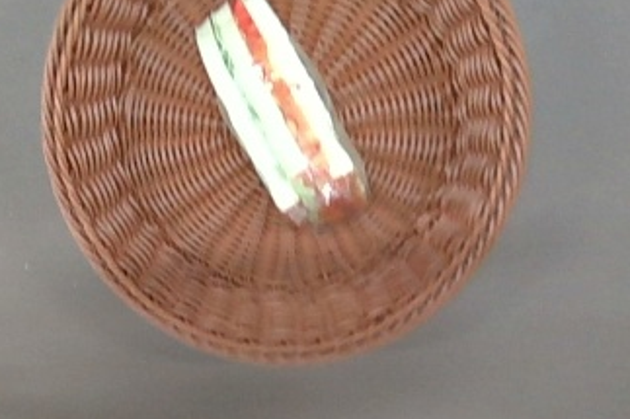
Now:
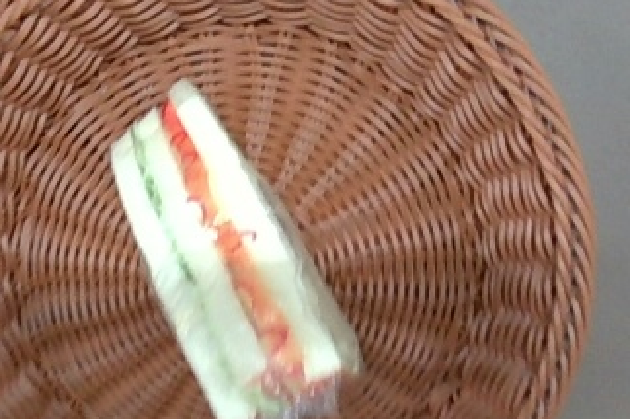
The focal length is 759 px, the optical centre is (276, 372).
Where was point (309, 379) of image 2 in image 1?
[333, 178]
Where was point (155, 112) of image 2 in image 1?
[227, 4]
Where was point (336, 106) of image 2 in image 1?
[355, 3]
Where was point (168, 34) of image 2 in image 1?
out of view
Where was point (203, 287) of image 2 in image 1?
[264, 121]
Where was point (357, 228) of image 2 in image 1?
[368, 94]
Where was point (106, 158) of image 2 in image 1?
[190, 39]
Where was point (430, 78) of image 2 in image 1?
out of view
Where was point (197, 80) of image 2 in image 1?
out of view
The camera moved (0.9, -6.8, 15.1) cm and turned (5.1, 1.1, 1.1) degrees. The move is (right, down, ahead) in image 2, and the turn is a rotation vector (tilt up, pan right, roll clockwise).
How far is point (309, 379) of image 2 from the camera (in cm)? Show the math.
Same point in image 1: (333, 178)
Lens distortion: small
With the camera's turn undone = (333, 178) rotated by (-5.1, -1.1, -1.1) degrees = (314, 248)
Shift in y = 248 − 379 = -131 px
Pixels from centre = 248 − 372 = -124 px
Depth = (focal length × move down − pixels from centre × move ahead) / shift = (759 × (-6.8) − (-124) × 15.1) / (-131) = (-5161.2 − (-1872.4)) / (-131) = -3288.8 / (-131) = 25.1 cm
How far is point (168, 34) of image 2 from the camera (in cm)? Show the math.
Same point in image 1: out of view, so can't triangulate
Depth by eye ≈ 32.4 cm
